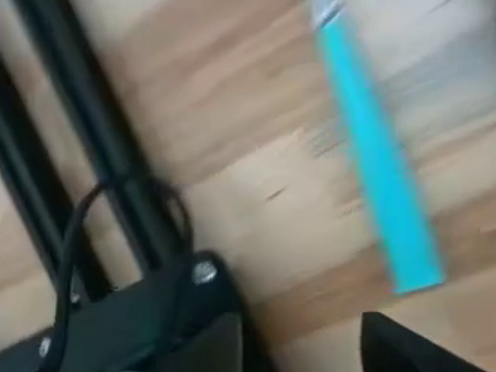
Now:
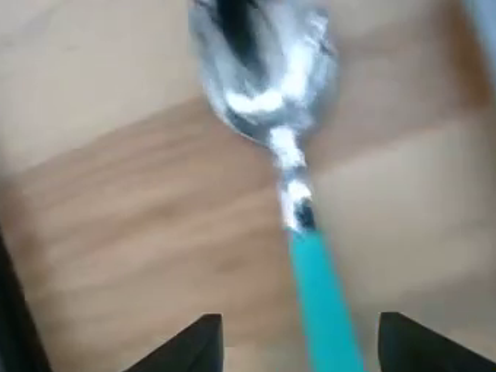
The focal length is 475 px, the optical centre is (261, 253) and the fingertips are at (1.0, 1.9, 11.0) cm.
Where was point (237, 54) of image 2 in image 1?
out of view
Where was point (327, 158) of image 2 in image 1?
out of view
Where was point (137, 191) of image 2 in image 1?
[204, 28]
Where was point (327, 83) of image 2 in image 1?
out of view
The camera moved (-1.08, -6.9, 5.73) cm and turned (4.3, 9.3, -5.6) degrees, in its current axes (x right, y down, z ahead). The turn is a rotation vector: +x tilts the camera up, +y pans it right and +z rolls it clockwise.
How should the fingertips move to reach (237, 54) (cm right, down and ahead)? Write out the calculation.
In image 1: out of view, so can't triangulate
Depth by eye ≈ 13.2 cm
Right of the camera = (x - centre x) · depth / focal length = (237 - 261) · 13.2 / 475 = -0.7 cm
Down from the camera = (y - centre y) · depth / focal length = (54 - 253) · 13.2 / 475 = -5.5 cm
From the fingertips = (right, down, depth) - fingertips = (-0.7, -5.5, 13.2) - (1.0, 1.9, 11.0) = (-1.7, -7.4, 2.2) cm
Between the fingers? no
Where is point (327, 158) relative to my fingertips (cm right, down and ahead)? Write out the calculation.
In image 1: out of view, so can't triangulate
Depth by eye ≈ 14.6 cm
Right of the camera = (x - centre x) · depth / focal length = (327 - 261) · 14.6 / 475 = 2.0 cm
Down from the camera = (y - centre y) · depth / focal length = (158 - 253) · 14.6 / 475 = -2.9 cm
From the fingertips = (right, down, depth) - fingertips = (2.0, -2.9, 14.6) - (1.0, 1.9, 11.0) = (1.0, -4.8, 3.6) cm
Between the fingers? no
